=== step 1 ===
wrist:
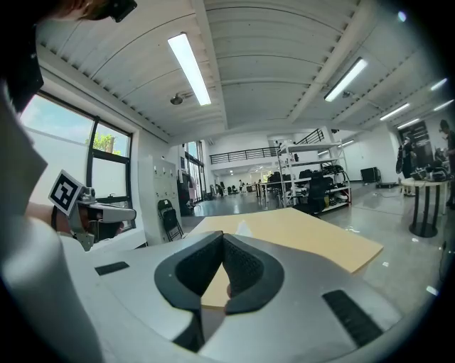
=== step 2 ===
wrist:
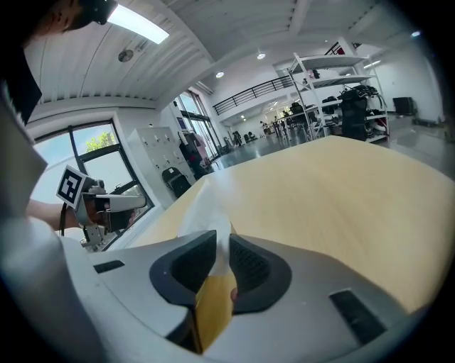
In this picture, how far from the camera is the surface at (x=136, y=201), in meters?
0.19

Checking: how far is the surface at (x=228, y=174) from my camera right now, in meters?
0.65

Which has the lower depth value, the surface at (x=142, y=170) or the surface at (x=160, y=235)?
surface at (x=160, y=235)

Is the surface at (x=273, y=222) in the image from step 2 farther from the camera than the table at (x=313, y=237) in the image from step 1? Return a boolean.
false

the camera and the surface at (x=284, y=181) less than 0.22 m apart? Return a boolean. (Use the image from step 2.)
false

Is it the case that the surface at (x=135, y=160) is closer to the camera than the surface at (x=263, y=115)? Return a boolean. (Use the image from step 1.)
true

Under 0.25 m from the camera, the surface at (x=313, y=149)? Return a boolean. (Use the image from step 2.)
false

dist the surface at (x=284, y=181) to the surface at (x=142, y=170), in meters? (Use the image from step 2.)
2.21

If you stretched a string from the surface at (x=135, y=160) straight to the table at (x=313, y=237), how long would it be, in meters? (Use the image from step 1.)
2.86

